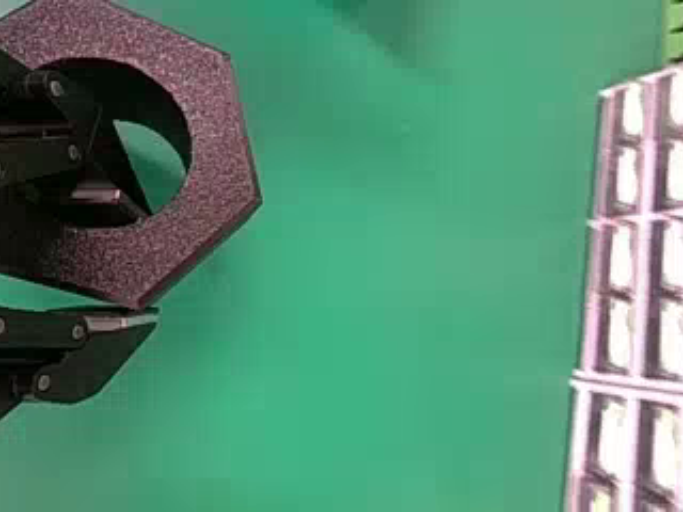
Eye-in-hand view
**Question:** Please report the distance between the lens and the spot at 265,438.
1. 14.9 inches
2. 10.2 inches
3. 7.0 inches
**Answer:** 2.

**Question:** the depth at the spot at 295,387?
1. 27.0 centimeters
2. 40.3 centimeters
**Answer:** 1.

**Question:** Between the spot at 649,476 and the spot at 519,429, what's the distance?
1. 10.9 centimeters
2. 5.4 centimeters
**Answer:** 1.

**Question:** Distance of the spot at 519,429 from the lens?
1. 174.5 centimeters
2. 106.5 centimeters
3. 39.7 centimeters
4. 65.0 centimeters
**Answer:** 3.

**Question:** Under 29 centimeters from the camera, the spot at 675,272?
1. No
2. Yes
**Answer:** 1.

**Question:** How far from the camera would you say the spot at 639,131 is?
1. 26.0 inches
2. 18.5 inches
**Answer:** 2.

